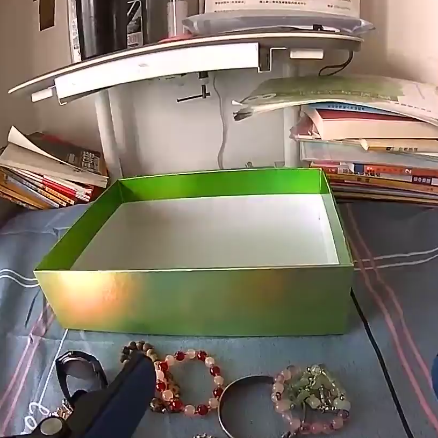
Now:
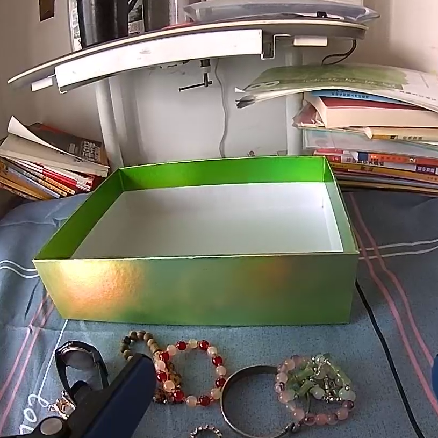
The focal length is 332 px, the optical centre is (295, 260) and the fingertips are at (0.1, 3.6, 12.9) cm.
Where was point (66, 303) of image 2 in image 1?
[66, 313]
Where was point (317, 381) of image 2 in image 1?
[313, 391]
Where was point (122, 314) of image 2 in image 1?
[121, 325]
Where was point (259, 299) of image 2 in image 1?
[257, 310]
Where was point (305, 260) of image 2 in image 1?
[301, 272]
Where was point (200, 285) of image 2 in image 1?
[198, 297]
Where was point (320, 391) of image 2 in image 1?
[316, 401]
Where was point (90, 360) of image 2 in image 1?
[90, 370]
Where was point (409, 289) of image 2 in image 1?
[404, 300]
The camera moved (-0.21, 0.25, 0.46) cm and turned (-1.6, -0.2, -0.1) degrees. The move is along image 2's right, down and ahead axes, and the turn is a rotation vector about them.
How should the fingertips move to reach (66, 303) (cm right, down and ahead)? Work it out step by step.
In image 1: (66, 313)
Lens distortion: too large to triangulate
Depth ≈ 25.0 cm
Right of the camera ≈ -21.0 cm
Down from the camera ≈ 4.0 cm
From the fingertips = (right, down, depth) - fingertips = (-21.0, 4.0, 25.0) - (0.1, 3.6, 12.9) = (-21.1, 0.4, 12.1) cm
Would the fingertips close on that exact spot? no
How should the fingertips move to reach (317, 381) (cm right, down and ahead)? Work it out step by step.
In image 1: (313, 391)
Lens distortion: small
Without the rotation = (313, 391) rotated by (1.6, 0.2, 0.1) degrees = (314, 380)
Shift in x = 314 - 317 = -3 px, too small to triangulate
Depth ≈ 21.7 cm
Right of the camera ≈ 1.5 cm
Down from the camera ≈ 8.4 cm
From the fingertips = (right, down, depth) - fingertips = (1.5, 8.4, 21.7) - (0.1, 3.6, 12.9) = (1.4, 4.8, 8.8) cm
Would the fingertips close on that exact spot? no
